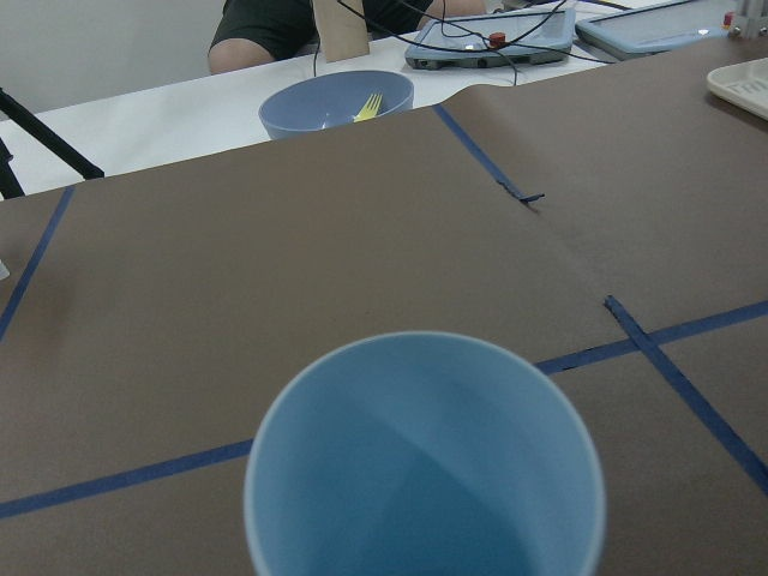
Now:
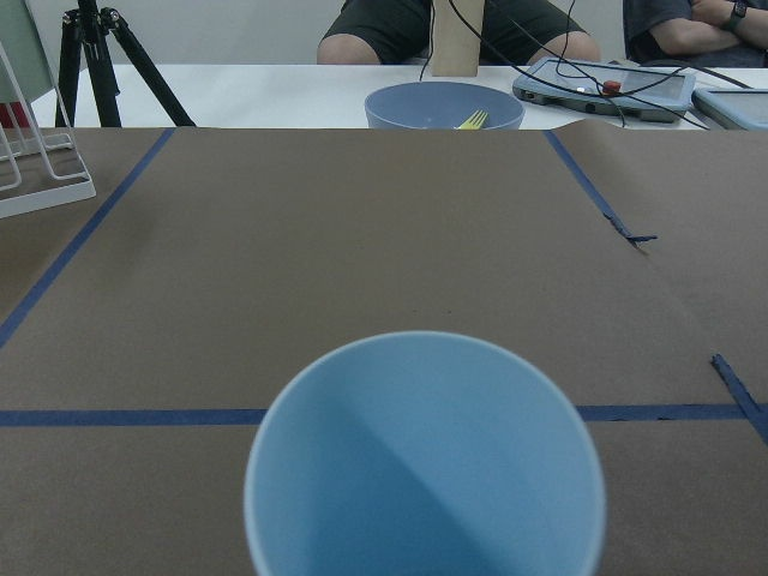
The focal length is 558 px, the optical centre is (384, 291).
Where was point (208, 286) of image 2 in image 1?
[137, 342]
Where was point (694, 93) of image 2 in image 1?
[576, 26]
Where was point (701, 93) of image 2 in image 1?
[582, 24]
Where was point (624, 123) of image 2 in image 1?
[516, 71]
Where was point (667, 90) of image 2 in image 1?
[550, 29]
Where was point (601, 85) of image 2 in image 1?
[487, 39]
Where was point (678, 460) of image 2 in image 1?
[583, 403]
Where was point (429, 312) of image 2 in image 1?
[349, 318]
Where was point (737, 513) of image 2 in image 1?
[637, 438]
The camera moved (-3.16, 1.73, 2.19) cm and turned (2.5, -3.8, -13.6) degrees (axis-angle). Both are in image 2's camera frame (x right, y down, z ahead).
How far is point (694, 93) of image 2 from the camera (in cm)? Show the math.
Same point in image 1: (576, 26)
Lens distortion: small
Without the rotation = (576, 26) rotated by (-2.5, 3.8, 13.6) degrees = (670, 105)
Disparity in x = 670 - 694 = -24 px
Pixels from centre = 670 - 384 = 286 px
Depth = (focal length * move right - pixels from centre * move ahead) / disparity = (558 * (-3.16) - 286 * 2.19) / (-24) = (-1763.28 - 626.34) / (-24) = -2389.62 / (-24) = 99.6 cm
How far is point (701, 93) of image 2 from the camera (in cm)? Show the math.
Same point in image 1: (582, 24)
Lens distortion: small
Without the rotation = (582, 24) rotated by (-2.5, 3.8, 13.6) degrees = (676, 104)
Disparity in x = 676 - 701 = -25 px
Pixels from centre = 676 - 384 = 292 px
Depth = (focal length * move right - pixels from centre * move ahead) / disparity = (558 * (-3.16) - 292 * 2.19) / (-25) = (-1763.28 - 639.48) / (-25) = -2402.76 / (-25) = 96.1 cm
